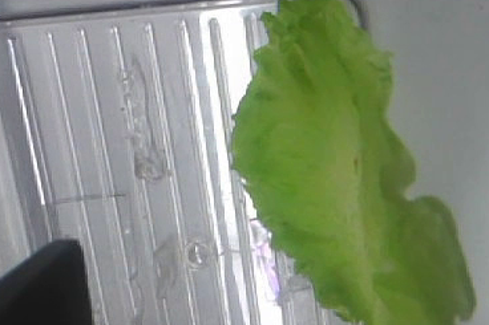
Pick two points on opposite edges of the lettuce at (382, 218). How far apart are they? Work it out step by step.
Actual size: about 5.1 cm
Edges: (287, 256), (437, 197)
Size in the image = sqrt((437 - 287)^2 + (256 - 197)^2) = 161 px
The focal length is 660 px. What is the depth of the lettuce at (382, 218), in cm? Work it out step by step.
Distance from the camera = focal length * actual size / size in the image = 660 * 5.1 / 161 = 20.9 cm
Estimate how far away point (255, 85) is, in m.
0.199
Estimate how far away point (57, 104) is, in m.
0.214
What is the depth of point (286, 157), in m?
0.197
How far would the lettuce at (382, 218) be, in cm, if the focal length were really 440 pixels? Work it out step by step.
Distance from the camera = focal length * actual size / size in the image = 440 * 5.1 / 161 = 13.9 cm
